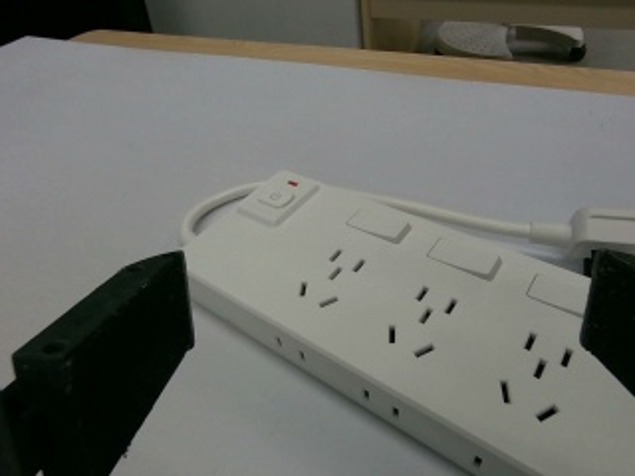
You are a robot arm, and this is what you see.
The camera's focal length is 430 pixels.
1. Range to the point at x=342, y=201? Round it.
~22 cm
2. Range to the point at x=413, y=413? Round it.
~15 cm
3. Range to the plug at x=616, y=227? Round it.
~17 cm
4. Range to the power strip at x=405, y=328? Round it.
~16 cm
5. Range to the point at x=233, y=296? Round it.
~19 cm
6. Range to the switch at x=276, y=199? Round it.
~23 cm
